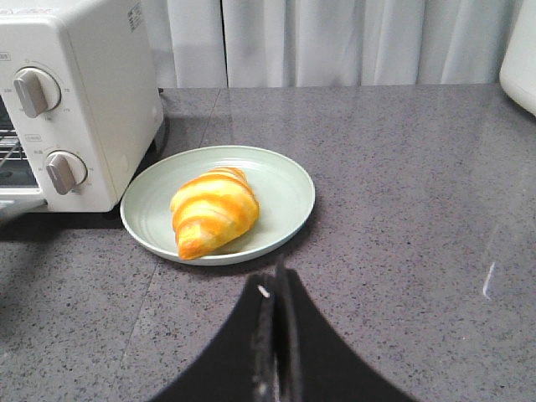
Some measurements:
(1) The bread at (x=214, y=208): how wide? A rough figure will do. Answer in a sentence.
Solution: A grasp on the bread at (x=214, y=208) requires a jaw opening of about 8 cm.
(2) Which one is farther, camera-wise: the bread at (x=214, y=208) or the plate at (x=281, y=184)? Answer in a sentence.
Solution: Of the bread at (x=214, y=208) and the plate at (x=281, y=184), the one sitting further away is the plate.
